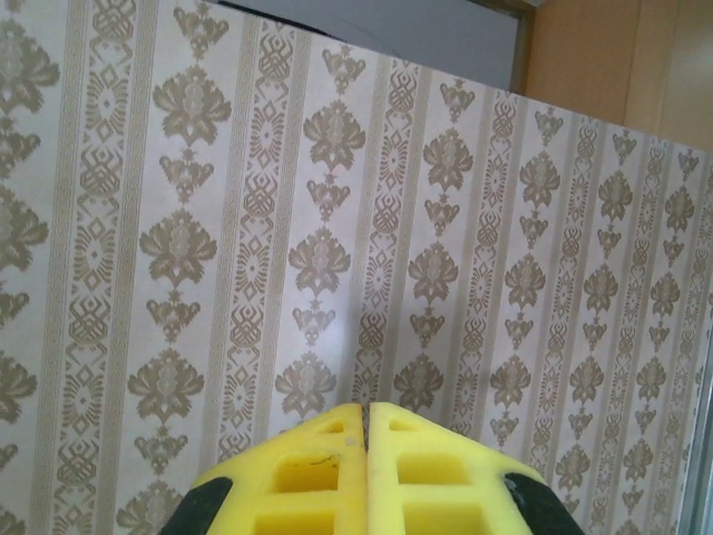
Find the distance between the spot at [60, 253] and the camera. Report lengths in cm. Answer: I'd estimate 37.9 centimeters.
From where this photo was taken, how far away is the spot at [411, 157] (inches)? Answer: The spot at [411, 157] sits about 19.4 inches away.
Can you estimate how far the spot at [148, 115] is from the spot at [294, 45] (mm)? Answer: It's about 158 millimeters.
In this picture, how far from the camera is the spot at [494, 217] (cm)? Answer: The spot at [494, 217] sits about 54.3 centimeters away.
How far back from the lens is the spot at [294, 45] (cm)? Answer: The camera is 43.3 centimeters from the spot at [294, 45].
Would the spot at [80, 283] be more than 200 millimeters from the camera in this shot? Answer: yes
